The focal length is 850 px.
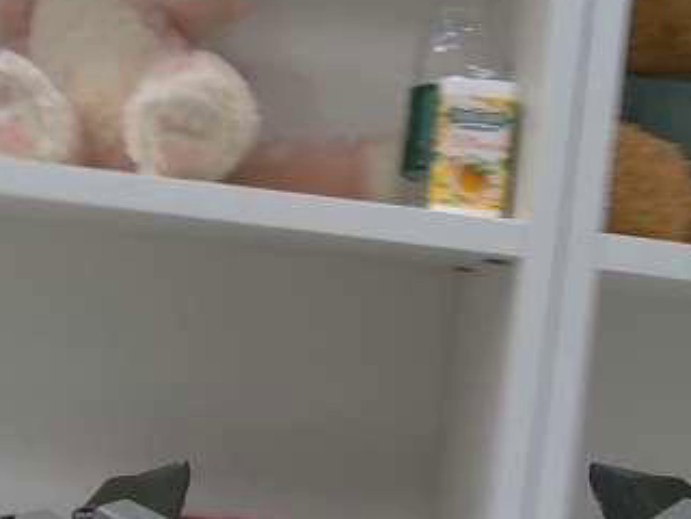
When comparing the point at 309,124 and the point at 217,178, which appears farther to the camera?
the point at 309,124

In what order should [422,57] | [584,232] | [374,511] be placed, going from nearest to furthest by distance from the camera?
[584,232], [422,57], [374,511]

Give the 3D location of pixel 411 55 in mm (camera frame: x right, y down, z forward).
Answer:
(51, -157, 656)

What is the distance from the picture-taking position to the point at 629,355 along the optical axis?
0.645 m

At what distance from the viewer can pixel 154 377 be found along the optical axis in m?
0.644

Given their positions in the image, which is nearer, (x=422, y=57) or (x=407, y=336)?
(x=422, y=57)

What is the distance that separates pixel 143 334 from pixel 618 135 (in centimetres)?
37.8

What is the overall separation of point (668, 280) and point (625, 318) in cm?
22.6

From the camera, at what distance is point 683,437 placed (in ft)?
2.109

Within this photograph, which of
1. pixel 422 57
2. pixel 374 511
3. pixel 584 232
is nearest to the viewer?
pixel 584 232

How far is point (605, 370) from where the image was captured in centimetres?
64.5

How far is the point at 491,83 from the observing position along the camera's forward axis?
463mm

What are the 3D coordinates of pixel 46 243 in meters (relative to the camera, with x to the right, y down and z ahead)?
(-0.229, -0.012, 0.649)

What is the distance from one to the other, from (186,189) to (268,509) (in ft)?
1.040

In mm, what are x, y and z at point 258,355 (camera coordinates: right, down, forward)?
(-67, 74, 644)

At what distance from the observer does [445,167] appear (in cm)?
46.4

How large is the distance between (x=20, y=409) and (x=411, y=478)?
304mm

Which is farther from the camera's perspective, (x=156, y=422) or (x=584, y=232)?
(x=156, y=422)

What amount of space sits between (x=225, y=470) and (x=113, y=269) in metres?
0.176

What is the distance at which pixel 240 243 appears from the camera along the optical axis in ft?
1.963

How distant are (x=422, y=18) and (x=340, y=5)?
64mm

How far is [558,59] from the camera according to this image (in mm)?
419

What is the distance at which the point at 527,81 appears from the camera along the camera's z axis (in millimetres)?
455
